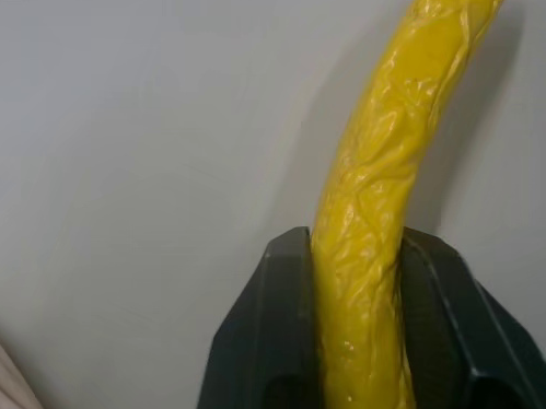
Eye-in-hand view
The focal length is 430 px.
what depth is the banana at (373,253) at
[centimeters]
It's 7.6 centimeters away.
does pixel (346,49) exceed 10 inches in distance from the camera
No
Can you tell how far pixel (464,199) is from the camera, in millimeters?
I'd say 104 millimeters.
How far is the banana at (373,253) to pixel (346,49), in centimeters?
6.7 centimeters or so.
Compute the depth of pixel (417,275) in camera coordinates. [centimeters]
7.1 centimeters, roughly.
